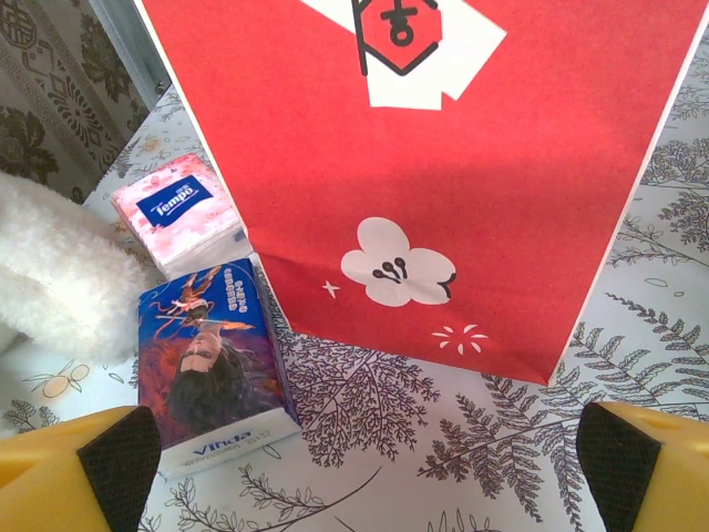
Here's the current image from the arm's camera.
please estimate depth for the spot at pixel column 564, row 331
A) 13.2 cm B) 7.0 cm
Answer:
A) 13.2 cm
Report the depth value at the red bag seen at column 443, row 166.
A) 10.2 cm B) 16.8 cm C) 27.9 cm
Answer:
A) 10.2 cm
Give the depth of the spot at pixel column 32, row 139 relative to the camera.
A) 18.9 cm B) 6.6 cm C) 11.2 cm D) 32.0 cm
Answer:
D) 32.0 cm
Quick one: depth of the spot at pixel column 521, row 429?
A) 67.9 cm B) 32.5 cm C) 15.6 cm D) 141.8 cm
Answer:
C) 15.6 cm
How far away from the viewer does the spot at pixel column 566, row 500 sit?
A) 14.0 cm B) 4.5 cm C) 24.8 cm D) 7.9 cm
Answer:
A) 14.0 cm
